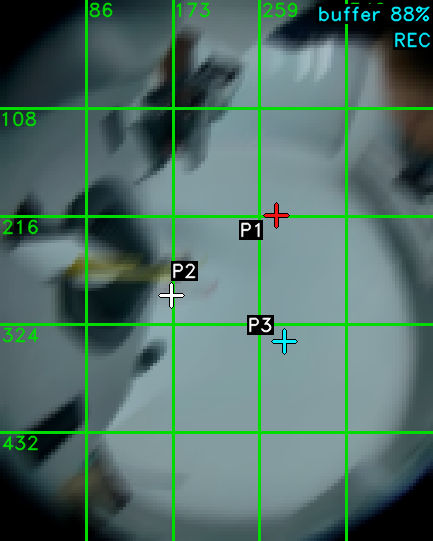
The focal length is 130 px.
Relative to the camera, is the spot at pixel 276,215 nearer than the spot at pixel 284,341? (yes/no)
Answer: No.
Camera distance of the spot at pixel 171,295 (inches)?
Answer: 22.6 inches.
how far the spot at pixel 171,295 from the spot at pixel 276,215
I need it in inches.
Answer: 32.0 inches.
